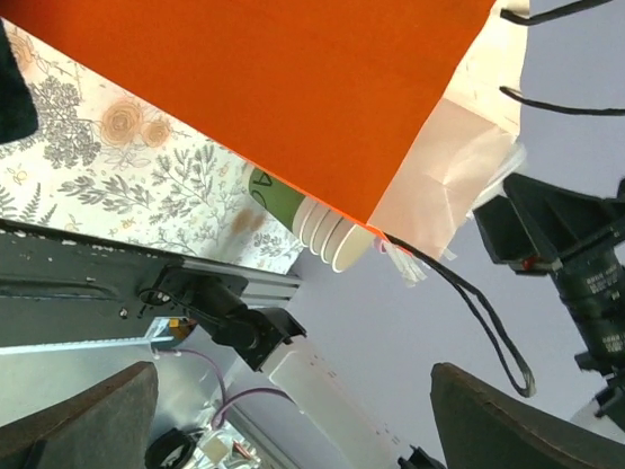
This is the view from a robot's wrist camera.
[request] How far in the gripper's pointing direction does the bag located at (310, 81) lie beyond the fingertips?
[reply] ~3.8 inches
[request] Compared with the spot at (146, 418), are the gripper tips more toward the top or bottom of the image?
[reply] top
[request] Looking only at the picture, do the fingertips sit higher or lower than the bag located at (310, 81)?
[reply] lower
